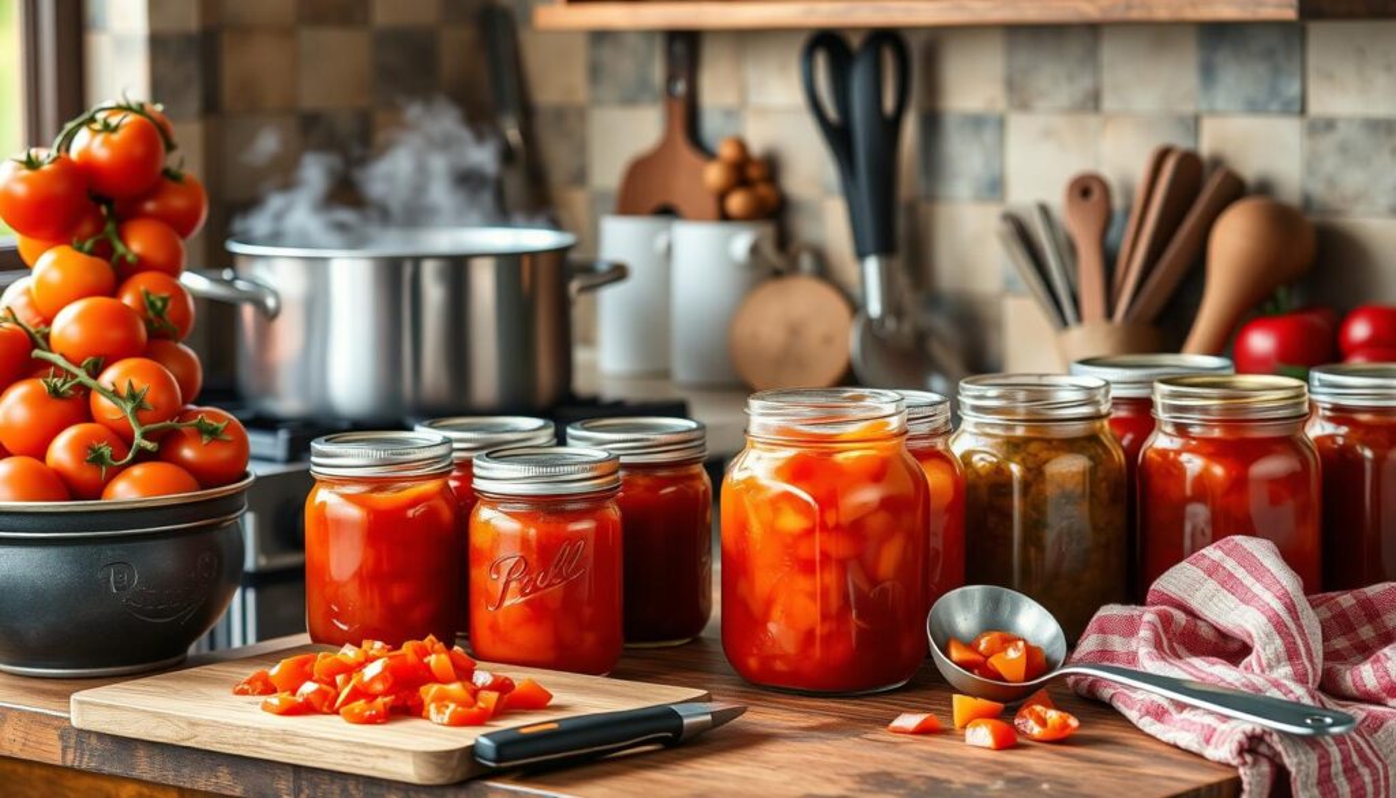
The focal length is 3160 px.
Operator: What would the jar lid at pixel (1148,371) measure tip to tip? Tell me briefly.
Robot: That's around 0.10m.
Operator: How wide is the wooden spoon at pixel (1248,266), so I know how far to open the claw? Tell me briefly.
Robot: The wooden spoon at pixel (1248,266): about 0.07m.
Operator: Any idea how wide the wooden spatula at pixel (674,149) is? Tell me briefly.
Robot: Something like 0.07m.
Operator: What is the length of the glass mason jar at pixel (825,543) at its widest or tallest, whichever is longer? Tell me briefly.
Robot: close to 0.16m
